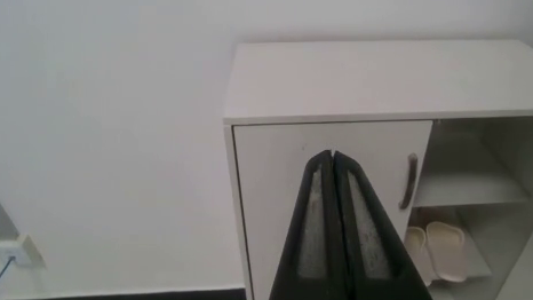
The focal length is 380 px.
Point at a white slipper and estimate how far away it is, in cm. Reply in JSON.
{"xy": [446, 237], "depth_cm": 75.2}
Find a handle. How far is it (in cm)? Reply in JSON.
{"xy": [413, 156], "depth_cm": 43.6}
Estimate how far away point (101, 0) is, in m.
0.54
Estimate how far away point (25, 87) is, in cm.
60.4
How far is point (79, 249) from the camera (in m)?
0.83
